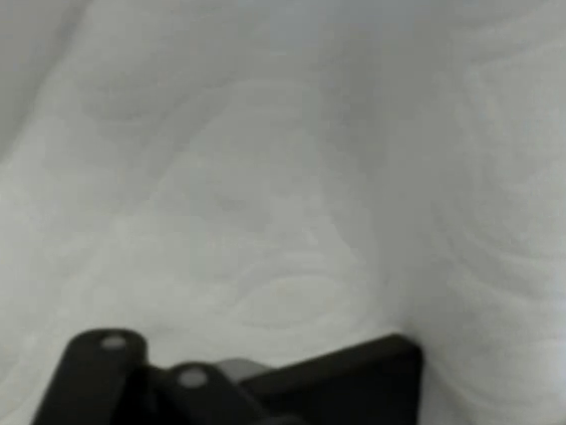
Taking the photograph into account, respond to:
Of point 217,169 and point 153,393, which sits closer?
point 153,393

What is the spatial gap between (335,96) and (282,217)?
0.094ft

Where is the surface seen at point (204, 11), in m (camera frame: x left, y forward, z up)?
(0.017, 0.162, 0.044)

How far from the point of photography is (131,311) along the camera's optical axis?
0.157 m

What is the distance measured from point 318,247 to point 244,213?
18 millimetres

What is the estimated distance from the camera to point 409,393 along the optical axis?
0.142 meters

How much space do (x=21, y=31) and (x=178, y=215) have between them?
0.053 meters

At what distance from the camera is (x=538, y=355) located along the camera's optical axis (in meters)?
0.133

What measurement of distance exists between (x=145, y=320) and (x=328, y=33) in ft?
0.241

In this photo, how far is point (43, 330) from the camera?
156 mm

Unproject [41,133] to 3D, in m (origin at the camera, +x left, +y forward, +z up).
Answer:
(0.053, 0.160, 0.017)

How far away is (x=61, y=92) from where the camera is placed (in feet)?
0.527

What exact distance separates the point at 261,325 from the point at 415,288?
1.32 inches

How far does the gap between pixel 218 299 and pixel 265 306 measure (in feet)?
0.034

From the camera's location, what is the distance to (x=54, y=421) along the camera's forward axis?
0.102 meters

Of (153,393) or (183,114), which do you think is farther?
(183,114)

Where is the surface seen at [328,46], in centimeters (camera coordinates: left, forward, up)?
(-1.0, 16.2, 3.6)

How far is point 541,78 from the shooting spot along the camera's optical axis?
13.8cm

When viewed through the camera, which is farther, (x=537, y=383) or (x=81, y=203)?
(x=81, y=203)

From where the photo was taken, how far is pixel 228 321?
0.513 feet

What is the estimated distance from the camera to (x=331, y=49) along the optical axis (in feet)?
0.531
